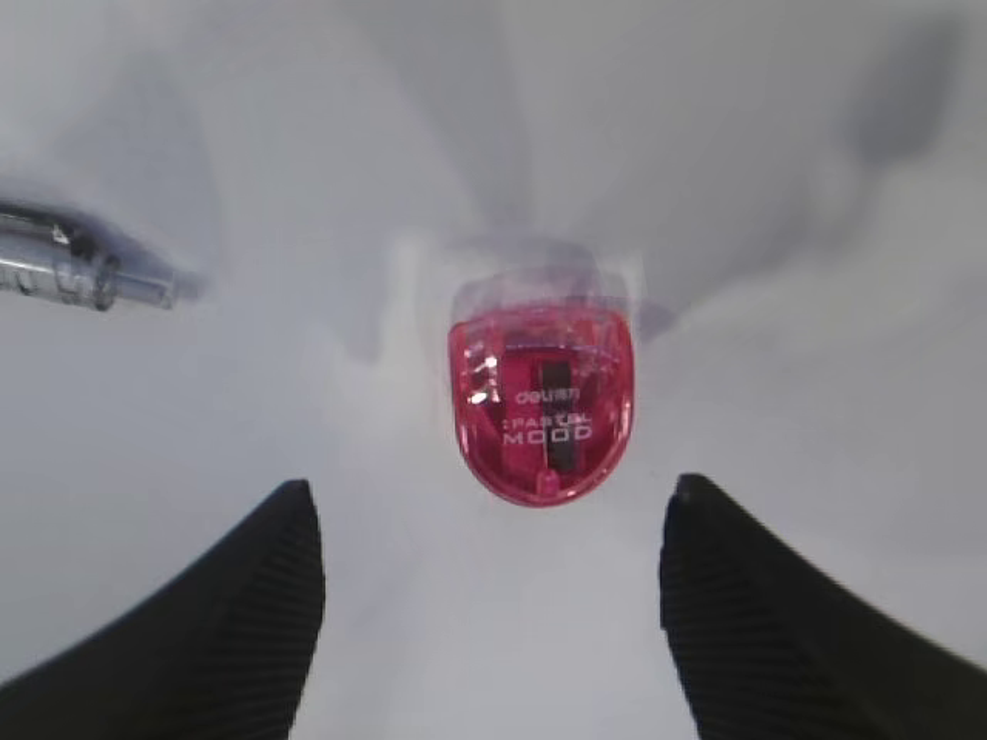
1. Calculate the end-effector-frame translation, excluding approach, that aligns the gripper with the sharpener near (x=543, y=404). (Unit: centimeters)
right: 1.1 centimeters / up: 0.1 centimeters
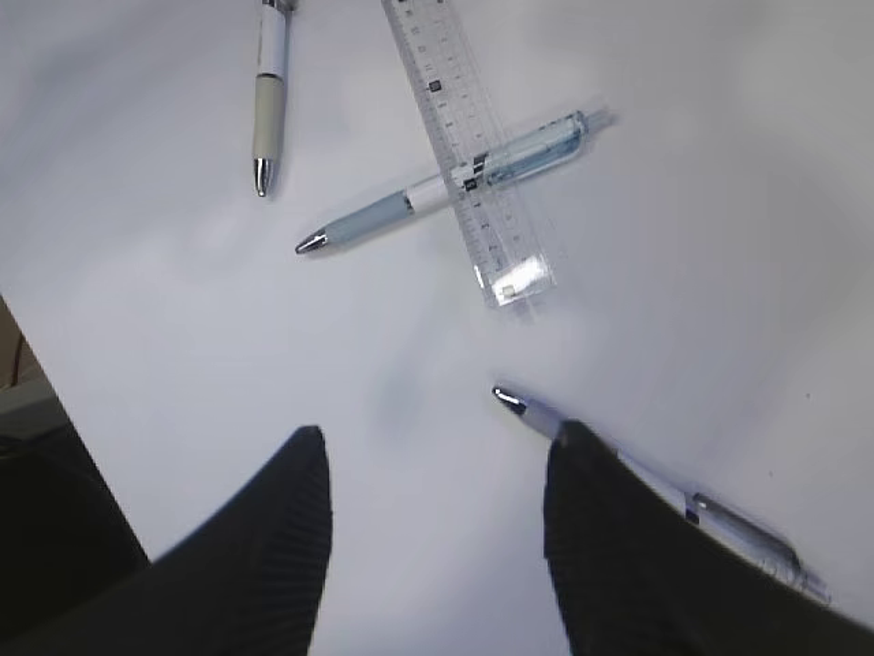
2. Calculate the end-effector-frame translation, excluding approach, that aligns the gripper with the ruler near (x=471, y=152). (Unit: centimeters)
right: 2.1 centimeters / up: 1.1 centimeters
